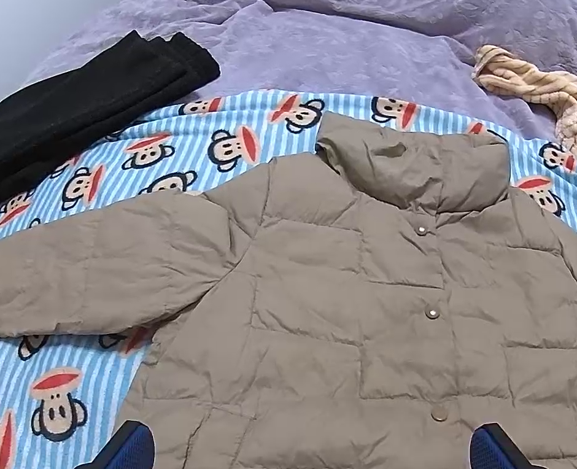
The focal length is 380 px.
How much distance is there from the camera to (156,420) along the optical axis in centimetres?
27.9

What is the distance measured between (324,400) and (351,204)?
0.218 metres

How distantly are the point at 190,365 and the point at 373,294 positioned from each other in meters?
0.186

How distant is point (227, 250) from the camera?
1.237 feet

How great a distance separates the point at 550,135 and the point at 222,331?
2.054ft

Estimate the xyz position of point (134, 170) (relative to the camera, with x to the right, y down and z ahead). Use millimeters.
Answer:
(-214, -97, 498)

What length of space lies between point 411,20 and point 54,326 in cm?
90.2

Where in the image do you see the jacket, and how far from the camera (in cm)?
(366,363), 30.9 cm

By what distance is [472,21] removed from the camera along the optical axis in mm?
689

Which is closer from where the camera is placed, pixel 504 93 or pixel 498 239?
pixel 498 239

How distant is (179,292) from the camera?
1.156 feet

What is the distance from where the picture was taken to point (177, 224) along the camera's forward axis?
0.392 meters

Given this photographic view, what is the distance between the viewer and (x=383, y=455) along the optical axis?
0.782 feet

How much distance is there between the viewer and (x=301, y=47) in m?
0.699

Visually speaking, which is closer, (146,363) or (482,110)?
(146,363)

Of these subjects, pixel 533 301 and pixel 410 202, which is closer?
pixel 533 301

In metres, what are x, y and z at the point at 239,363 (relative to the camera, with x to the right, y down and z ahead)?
(-0.043, 0.109, 0.310)

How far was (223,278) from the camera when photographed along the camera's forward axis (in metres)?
0.365
